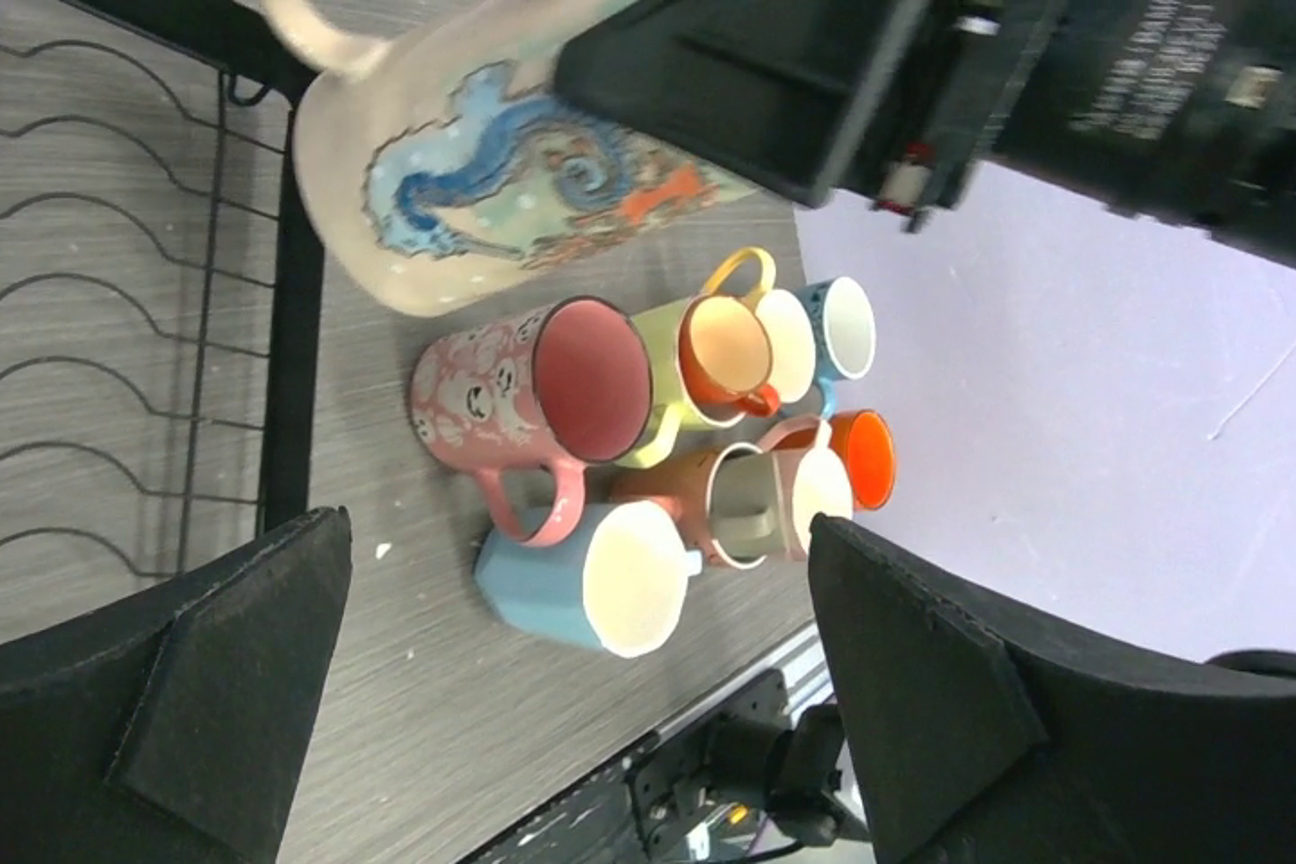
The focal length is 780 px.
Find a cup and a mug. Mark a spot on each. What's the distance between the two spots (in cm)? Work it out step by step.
Cup: at (587, 593), depth ~ 39.3 cm
Mug: at (530, 387), depth ~ 37.1 cm
Gap in the image plane ~ 10.6 cm
Depth gap = 39.3 - 37.1 = 2.2 cm
Total distance = sqrt(gap in the image plane**2 + depth gap**2) = sqrt(10.6**2 + 2.2**2) = 10.8 cm
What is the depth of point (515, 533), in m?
0.419
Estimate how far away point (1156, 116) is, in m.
0.163
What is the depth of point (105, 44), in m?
0.341
